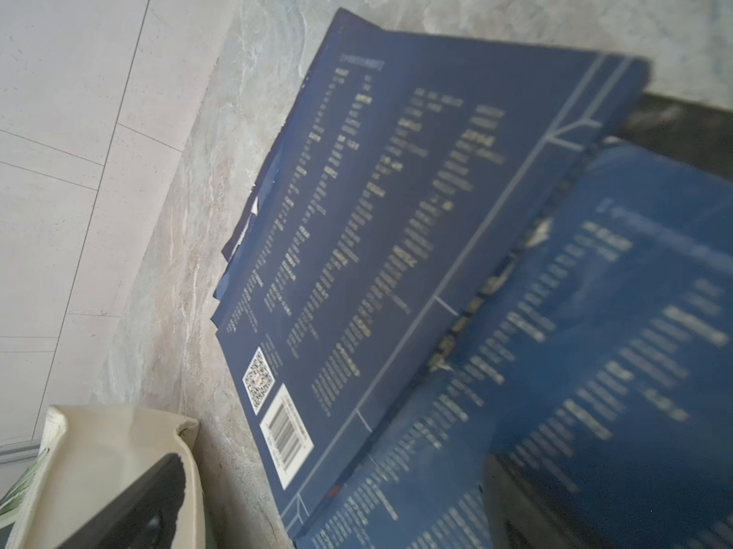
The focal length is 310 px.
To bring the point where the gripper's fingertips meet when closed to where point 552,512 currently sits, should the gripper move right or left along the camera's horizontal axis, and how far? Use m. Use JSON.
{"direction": "right", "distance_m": 0.050}

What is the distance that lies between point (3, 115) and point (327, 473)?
0.48m

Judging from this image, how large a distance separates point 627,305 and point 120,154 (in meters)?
0.52

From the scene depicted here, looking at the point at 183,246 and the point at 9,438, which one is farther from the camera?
the point at 9,438

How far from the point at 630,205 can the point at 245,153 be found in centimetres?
30.3

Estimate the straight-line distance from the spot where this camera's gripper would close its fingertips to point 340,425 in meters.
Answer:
0.06

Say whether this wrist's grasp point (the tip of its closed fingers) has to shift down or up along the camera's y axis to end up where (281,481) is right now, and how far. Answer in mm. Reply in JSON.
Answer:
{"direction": "down", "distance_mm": 58}

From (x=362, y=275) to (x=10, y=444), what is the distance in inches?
34.05

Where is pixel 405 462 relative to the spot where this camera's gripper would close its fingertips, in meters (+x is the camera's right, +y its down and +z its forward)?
(0.025, 0.021, 0.038)

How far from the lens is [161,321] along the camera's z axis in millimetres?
396

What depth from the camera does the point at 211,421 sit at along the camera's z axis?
0.930 ft

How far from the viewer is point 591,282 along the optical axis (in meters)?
0.10

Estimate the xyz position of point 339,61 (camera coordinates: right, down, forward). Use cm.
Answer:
(-1.7, -11.4, 17.9)

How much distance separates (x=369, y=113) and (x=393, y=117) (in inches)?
0.65

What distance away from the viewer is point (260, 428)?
0.19 m

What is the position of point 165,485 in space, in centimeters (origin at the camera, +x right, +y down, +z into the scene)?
(-5.3, 5.2, 7.4)

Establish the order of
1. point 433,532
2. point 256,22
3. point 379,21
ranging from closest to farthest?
point 433,532 < point 379,21 < point 256,22

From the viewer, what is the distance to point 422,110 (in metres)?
0.14

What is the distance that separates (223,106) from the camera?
34.9cm

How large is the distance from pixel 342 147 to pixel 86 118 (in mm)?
385

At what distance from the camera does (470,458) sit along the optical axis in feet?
0.38

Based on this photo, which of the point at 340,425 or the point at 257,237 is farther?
the point at 257,237

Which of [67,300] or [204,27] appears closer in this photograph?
[204,27]

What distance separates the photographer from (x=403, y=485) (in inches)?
5.12

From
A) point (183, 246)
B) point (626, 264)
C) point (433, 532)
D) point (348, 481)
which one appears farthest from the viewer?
point (183, 246)

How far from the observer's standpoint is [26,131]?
31.6cm

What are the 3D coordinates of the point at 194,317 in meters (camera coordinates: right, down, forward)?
(-0.200, 0.047, 0.335)
